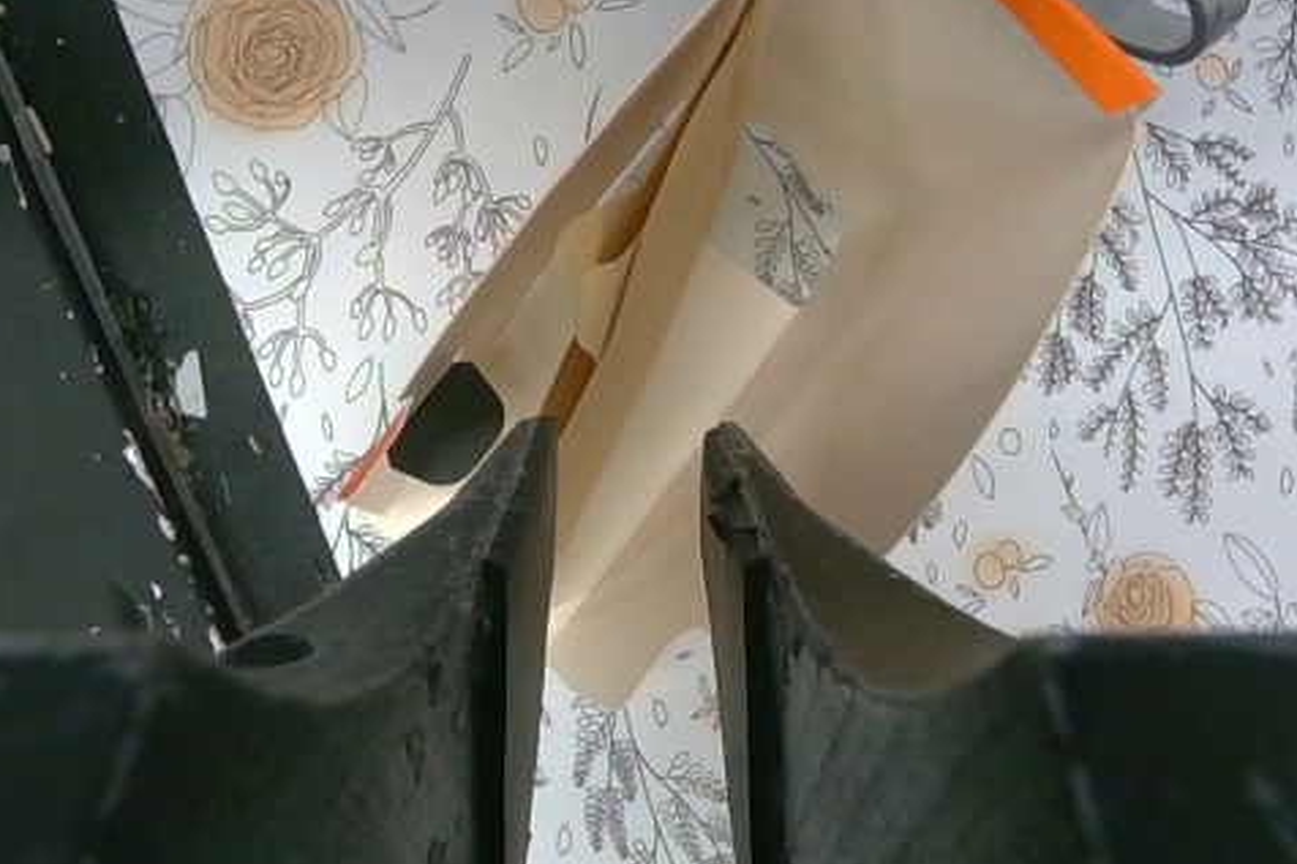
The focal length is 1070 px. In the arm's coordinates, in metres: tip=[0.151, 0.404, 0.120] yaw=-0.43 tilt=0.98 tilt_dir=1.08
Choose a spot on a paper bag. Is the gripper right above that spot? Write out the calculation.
Paper bag: at (933, 85)
Spot straight below the gripper: (583, 436)
Error right in the picture ~ 0.040 m
Error up in the picture ~ 0.049 m
Picture right, in the arm's axes = (cos(yaw), sin(yaw)) = (cos(-0.43), sin(-0.43)) = (0.909, -0.417)
Picture up, in the arm's axes = (-sin(yaw), cos(yaw)) = (0.417, 0.909)
Move = error right * picture right + error up * picture up = 0.040 * (0.909, -0.417) + 0.049 * (0.417, 0.909) = (0.057, 0.028) m
New position = tip + move = (0.151, 0.404) + (0.057, 0.028) = (0.208, 0.432) m
Length of the move = sqrt(0.057**2 + 0.028**2) = 0.064 m
Lined up (within 0.02 m)? 0.064 >= 0.02, so no
